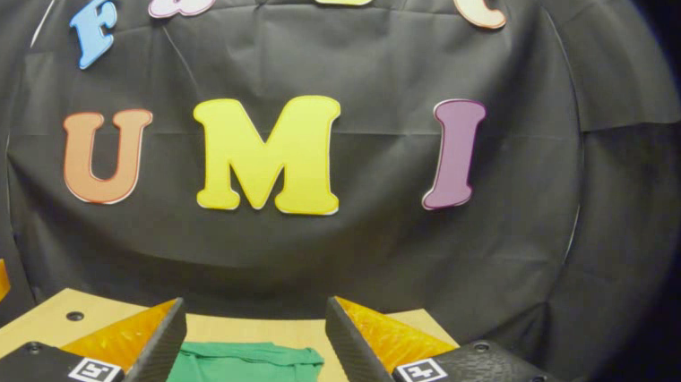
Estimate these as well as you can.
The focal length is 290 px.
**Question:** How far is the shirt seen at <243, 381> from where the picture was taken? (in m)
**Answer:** 0.415 m

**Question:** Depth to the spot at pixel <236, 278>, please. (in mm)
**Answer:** 681 mm

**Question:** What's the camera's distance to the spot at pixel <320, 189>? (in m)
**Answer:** 0.668 m

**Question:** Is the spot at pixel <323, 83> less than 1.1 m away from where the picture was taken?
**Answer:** yes

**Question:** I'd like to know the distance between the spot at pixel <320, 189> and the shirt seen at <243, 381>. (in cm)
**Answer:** 50.6 cm

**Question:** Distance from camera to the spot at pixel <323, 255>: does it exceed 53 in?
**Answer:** no

